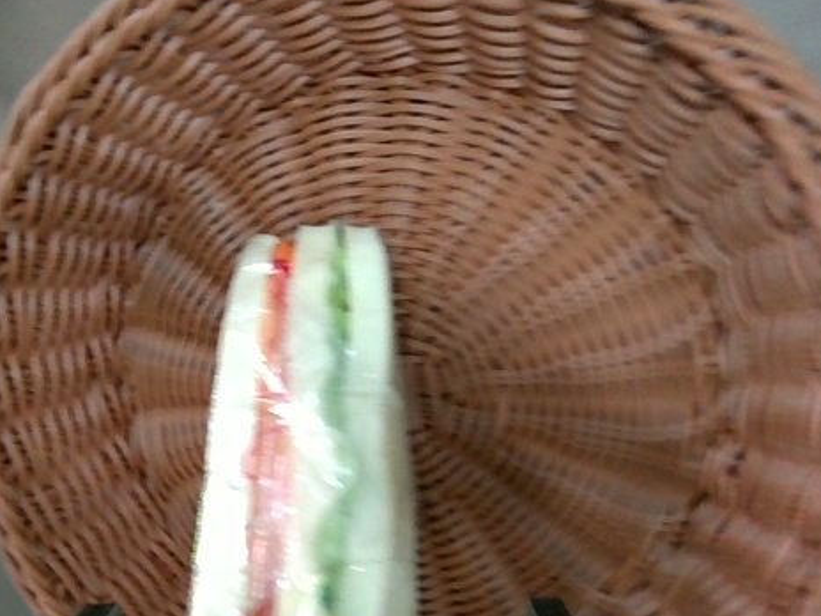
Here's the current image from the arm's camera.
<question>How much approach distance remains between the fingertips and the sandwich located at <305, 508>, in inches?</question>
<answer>0.4in</answer>
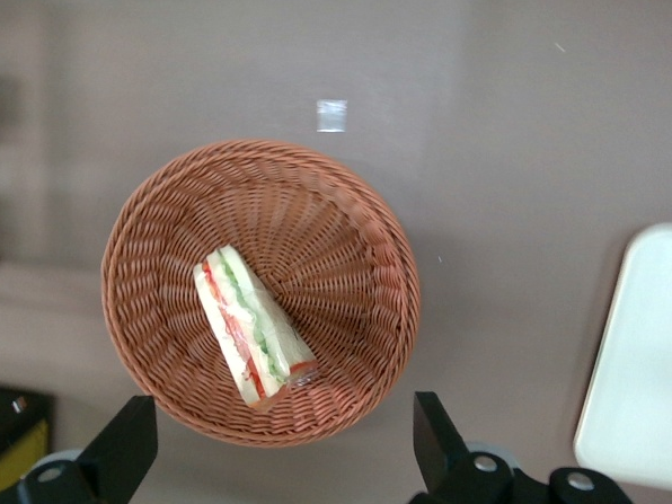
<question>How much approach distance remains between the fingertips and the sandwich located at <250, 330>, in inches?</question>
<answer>7.7in</answer>
